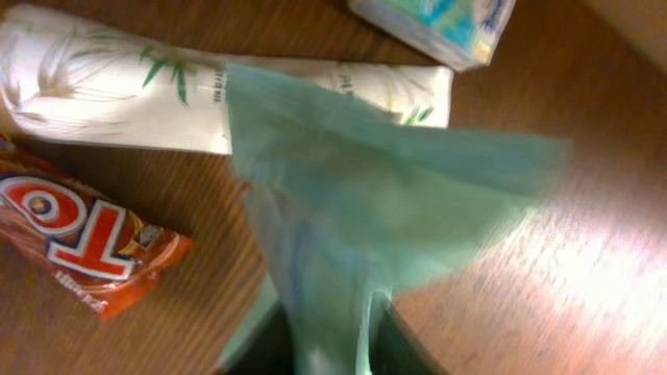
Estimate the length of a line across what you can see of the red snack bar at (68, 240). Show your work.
Actual span ≈ 4.2 cm
Edges: (51, 273), (95, 192)
Span in pixels = √((95 − 51)² + (273 − 192)²) = 92 px
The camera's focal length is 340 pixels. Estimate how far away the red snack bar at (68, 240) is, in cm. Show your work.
Distance = focal length × actual span ÷ span in pixels = 340 × 4.2 ÷ 92 = 15.5 cm
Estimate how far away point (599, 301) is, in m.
0.239
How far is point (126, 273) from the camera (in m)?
0.160
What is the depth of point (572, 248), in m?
0.230
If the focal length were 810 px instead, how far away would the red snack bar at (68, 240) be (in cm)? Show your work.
Distance = focal length × actual span ÷ span in pixels = 810 × 4.2 ÷ 92 = 37.0 cm
